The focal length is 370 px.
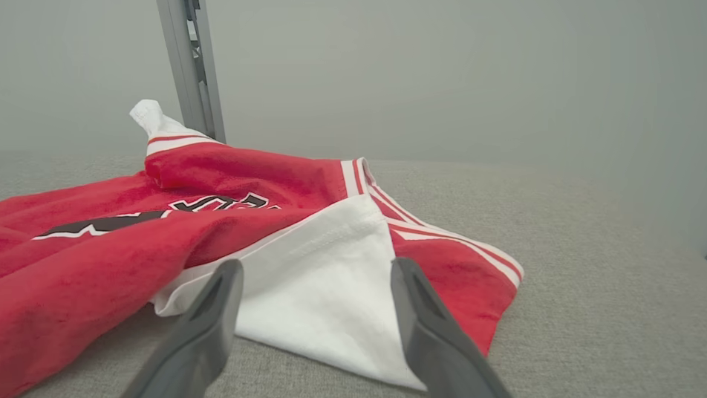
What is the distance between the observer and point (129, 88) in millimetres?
590

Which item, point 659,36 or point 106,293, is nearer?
point 106,293

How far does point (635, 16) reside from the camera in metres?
0.54

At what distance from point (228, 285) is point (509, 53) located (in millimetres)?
596

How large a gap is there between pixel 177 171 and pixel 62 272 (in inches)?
5.53

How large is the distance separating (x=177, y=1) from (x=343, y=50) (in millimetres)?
261

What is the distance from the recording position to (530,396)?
0.556ft

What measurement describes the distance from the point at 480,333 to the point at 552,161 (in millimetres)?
570

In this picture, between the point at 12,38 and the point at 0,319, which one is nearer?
the point at 0,319

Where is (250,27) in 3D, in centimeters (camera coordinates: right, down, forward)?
(-15.8, -26.4, 55.1)

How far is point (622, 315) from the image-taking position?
222 millimetres

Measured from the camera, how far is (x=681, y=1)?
1.729 feet

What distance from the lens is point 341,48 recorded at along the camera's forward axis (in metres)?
0.57

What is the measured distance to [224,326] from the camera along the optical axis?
0.08 meters

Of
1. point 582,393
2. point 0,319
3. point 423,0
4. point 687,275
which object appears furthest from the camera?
point 423,0

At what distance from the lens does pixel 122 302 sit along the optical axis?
5.67 inches

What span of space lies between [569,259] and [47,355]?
0.30m

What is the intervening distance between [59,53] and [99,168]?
39.9 cm

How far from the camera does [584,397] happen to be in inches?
6.79

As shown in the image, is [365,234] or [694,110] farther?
[694,110]

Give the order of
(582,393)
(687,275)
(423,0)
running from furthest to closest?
1. (423,0)
2. (687,275)
3. (582,393)

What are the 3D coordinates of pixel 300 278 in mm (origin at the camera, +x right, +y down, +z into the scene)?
(-26, 39, 179)

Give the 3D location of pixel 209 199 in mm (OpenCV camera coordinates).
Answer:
(-107, 0, 262)
